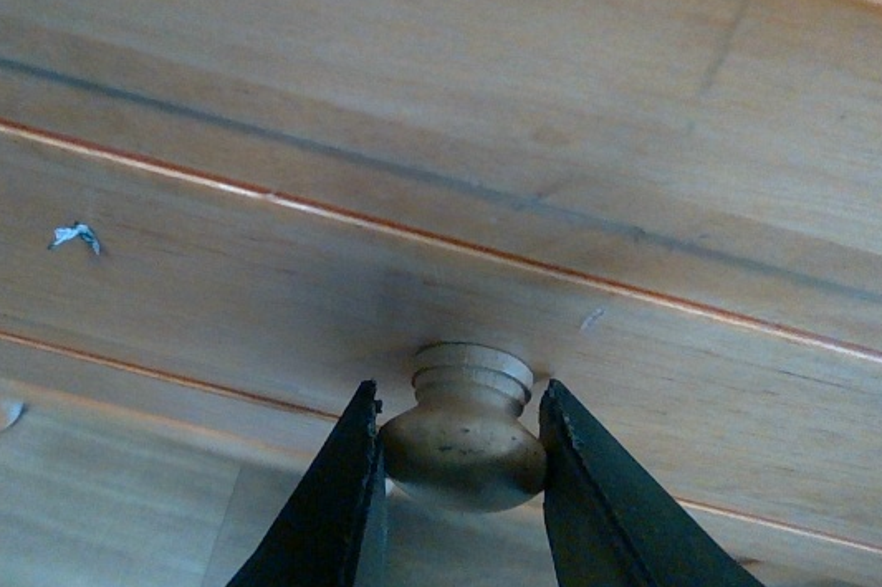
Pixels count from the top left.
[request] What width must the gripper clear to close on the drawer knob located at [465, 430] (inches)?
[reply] 0.7 in.
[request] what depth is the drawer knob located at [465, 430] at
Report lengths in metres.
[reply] 0.084 m.
